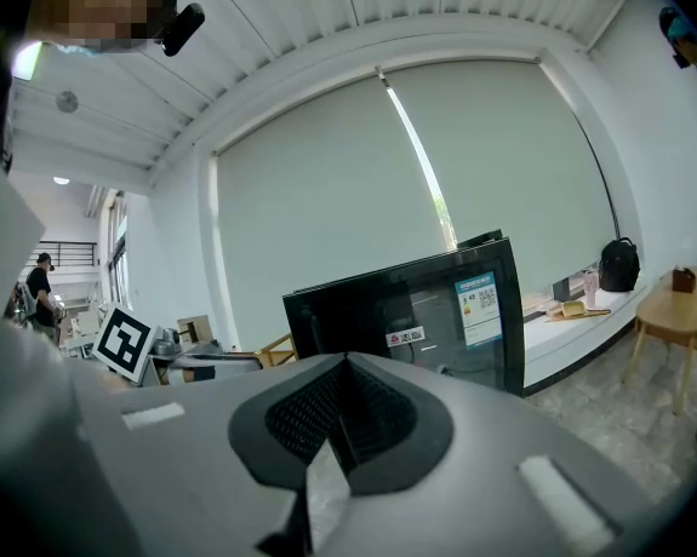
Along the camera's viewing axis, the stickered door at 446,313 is 27.3 cm out.
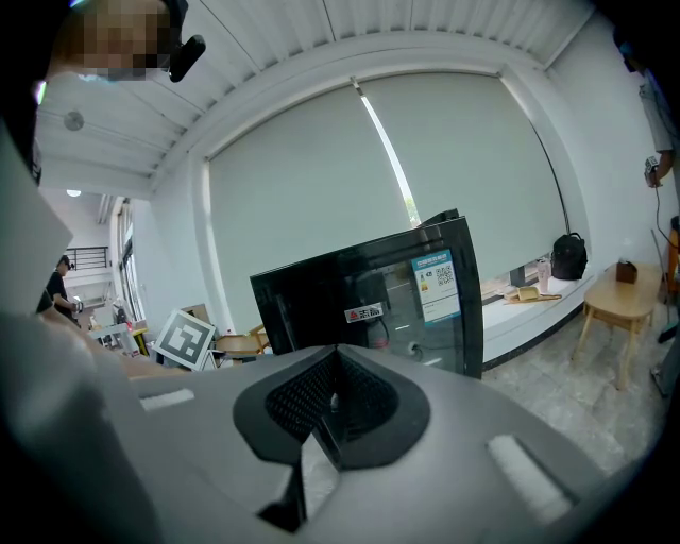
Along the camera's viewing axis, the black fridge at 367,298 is 25.7 cm out.
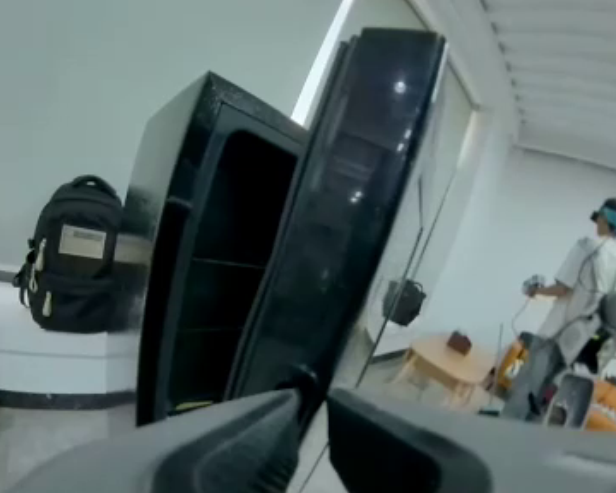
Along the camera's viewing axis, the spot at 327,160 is 10.6 cm out.
